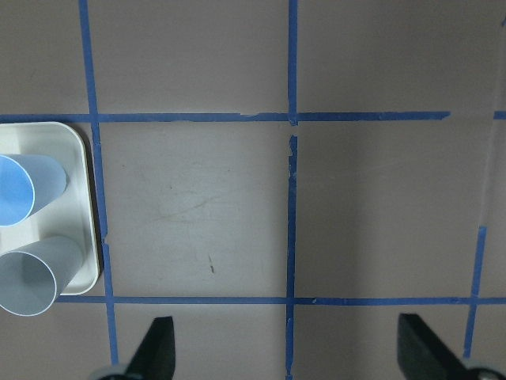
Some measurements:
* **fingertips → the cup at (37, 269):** 0.412 meters
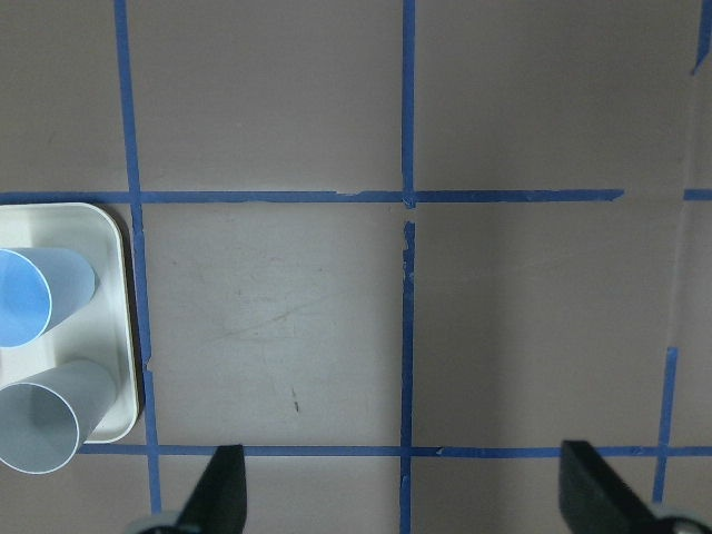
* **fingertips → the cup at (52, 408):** 0.417 meters
